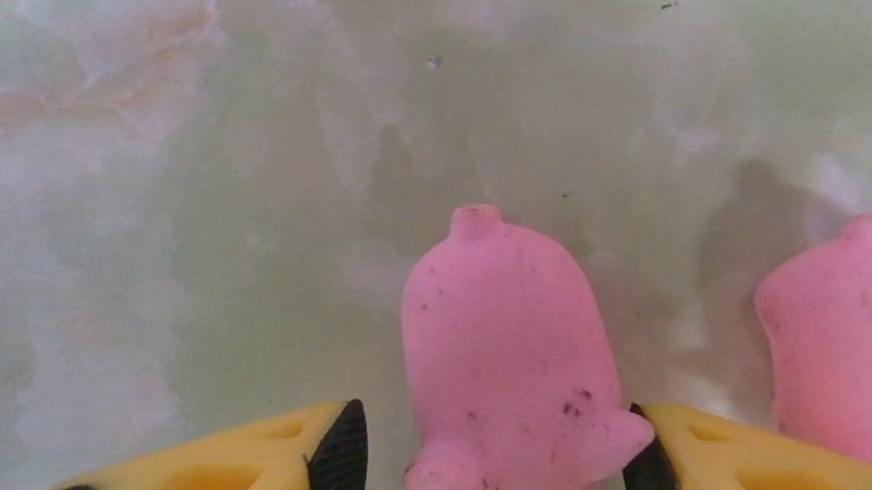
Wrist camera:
Looking at this frame, how far are the fingertips from the pink pig (centimetres)? Format: JSON Answer: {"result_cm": 1.8}
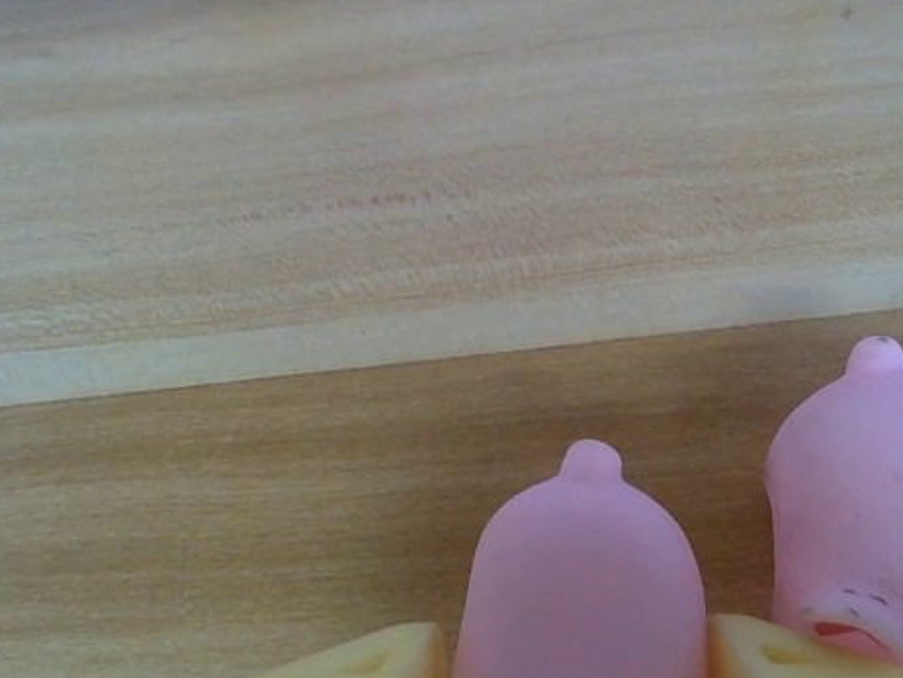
Looking at this frame, how far are the fingertips from the pig located at <583, 606> (centimetres)? Format: JSON Answer: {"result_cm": 1.8}
